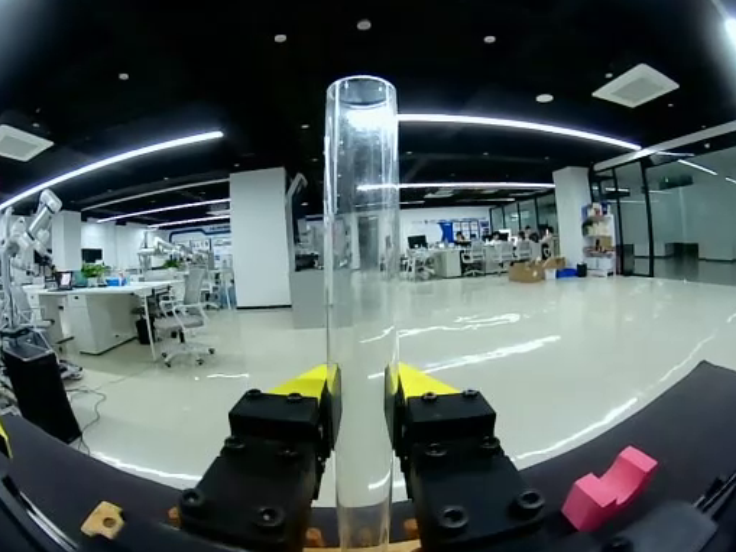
Depth estimate for the test tube seen at (x=363, y=239), please.
Answer: 0.3 feet
Please report the distance between the lens and the spot at pixel (x=479, y=278).
Answer: 18.5 feet
What's the camera's distance to the spot at pixel (x=167, y=179)?
Answer: 14.4 feet
Which of these two is further from the camera: the spot at pixel (x=368, y=285), the spot at pixel (x=502, y=119)?
Answer: The spot at pixel (x=502, y=119)
